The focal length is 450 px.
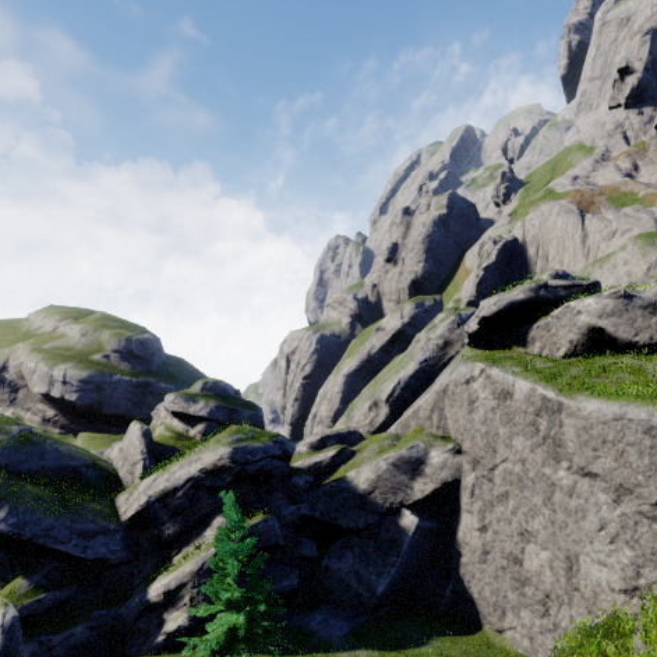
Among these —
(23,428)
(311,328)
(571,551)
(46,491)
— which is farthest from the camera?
(311,328)

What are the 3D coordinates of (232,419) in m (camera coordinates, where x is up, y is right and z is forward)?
(-8.34, -8.49, 40.38)

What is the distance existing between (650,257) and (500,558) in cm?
3005

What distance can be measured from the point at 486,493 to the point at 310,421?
129 ft

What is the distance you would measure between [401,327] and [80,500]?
45859 millimetres

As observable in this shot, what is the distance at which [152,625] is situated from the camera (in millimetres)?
27759

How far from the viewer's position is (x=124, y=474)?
1352 inches

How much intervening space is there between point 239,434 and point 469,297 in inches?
1348

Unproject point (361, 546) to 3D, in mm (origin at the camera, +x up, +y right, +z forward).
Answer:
(-16279, 2558, 31917)

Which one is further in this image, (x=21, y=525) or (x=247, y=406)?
(x=247, y=406)

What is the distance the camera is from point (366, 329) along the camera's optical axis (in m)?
73.3

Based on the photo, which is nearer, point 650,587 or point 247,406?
point 650,587

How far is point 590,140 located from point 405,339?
152 feet

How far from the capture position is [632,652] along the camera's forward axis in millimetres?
15589

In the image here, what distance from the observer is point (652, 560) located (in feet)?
59.0

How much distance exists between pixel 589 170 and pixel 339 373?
46.1 meters

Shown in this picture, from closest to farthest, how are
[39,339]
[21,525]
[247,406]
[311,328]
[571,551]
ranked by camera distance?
[571,551]
[21,525]
[247,406]
[39,339]
[311,328]

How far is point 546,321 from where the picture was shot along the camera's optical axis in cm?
3023

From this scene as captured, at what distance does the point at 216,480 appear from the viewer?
2880cm

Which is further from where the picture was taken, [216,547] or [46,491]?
[46,491]

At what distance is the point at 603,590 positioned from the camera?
19.9 metres

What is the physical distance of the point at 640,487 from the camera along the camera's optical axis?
18598 millimetres

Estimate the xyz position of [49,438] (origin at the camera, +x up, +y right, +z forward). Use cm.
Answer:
(-818, -2007, 3355)
